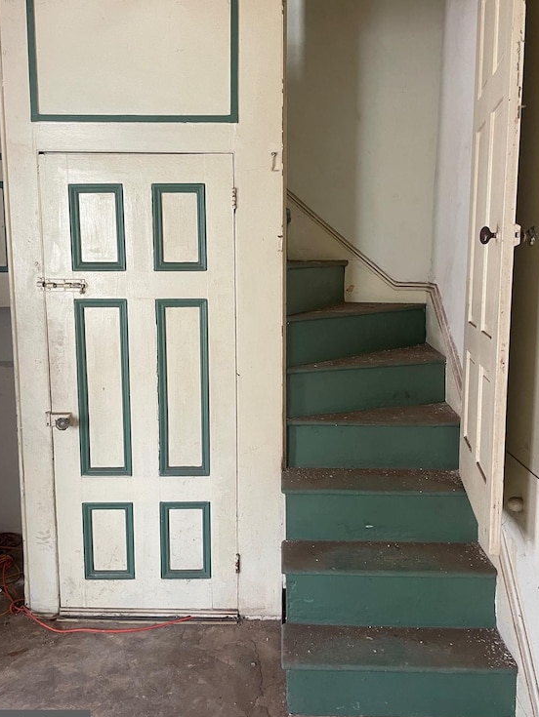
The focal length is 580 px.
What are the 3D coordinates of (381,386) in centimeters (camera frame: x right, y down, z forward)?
(49, 12, 256)

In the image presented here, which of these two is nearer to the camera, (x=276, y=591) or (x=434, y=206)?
(x=276, y=591)

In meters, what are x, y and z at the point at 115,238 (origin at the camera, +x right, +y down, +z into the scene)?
(-0.61, -0.48, 2.28)

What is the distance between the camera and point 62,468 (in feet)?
7.92

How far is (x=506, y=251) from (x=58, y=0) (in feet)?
6.15

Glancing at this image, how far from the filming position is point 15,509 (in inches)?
122

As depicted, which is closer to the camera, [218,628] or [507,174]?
[507,174]

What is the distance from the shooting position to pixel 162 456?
2.40 metres

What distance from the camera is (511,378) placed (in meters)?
1.96

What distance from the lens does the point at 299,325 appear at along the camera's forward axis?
2546 mm

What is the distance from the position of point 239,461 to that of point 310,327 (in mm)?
663

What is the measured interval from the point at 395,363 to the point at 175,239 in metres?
1.09

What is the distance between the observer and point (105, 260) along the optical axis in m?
2.29

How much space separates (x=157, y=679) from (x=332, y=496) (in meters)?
0.91

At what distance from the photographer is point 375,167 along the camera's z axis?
10.1 feet

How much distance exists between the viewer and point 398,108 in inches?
119

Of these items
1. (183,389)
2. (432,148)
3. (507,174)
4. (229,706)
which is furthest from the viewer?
(432,148)

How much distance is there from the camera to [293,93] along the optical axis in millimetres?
3070

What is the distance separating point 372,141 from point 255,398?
1.61 metres

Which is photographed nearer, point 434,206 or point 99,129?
point 99,129

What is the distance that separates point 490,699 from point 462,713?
0.10m

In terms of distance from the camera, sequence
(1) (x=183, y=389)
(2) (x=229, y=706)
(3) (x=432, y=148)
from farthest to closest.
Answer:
1. (3) (x=432, y=148)
2. (1) (x=183, y=389)
3. (2) (x=229, y=706)

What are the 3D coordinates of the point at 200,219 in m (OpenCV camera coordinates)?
(-0.27, -0.55, 2.27)
